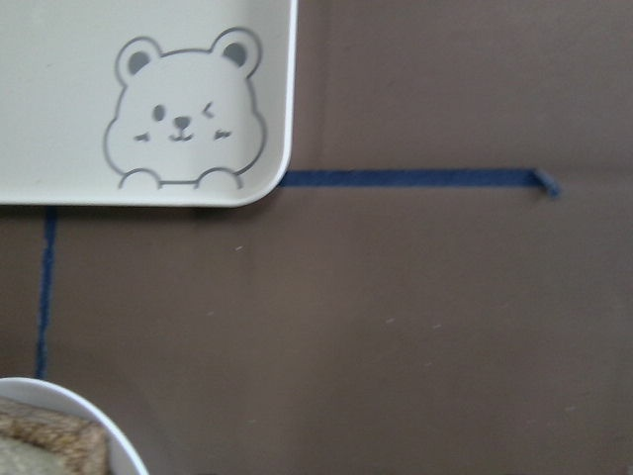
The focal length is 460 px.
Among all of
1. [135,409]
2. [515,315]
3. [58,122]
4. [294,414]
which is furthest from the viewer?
[58,122]

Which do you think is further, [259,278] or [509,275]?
[259,278]

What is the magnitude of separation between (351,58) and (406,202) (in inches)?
3.56

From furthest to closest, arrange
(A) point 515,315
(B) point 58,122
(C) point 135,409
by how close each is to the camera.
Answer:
(B) point 58,122 → (C) point 135,409 → (A) point 515,315

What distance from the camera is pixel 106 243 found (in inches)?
11.86

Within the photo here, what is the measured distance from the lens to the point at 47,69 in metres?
0.316

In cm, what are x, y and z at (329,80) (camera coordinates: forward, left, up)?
(26.9, -0.7, 9.2)

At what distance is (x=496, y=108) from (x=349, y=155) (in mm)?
84

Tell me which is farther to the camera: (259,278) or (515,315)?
(259,278)

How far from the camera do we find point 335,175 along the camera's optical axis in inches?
10.53

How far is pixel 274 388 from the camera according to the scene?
10.66 inches

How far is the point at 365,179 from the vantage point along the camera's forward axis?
0.264m

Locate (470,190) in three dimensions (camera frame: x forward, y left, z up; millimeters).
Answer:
(251, -84, 25)

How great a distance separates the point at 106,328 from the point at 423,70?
0.254 metres

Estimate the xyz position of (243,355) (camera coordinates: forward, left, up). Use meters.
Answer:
(0.276, 0.045, -0.072)

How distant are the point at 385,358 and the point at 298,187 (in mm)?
111

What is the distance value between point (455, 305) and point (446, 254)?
0.028m

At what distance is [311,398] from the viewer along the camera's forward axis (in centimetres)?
26.5

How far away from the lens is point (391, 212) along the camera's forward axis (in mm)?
260

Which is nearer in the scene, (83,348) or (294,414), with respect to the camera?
(294,414)

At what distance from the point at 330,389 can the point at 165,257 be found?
131 millimetres

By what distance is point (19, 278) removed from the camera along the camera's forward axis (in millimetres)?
317

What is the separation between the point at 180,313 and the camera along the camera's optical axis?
11.29 inches
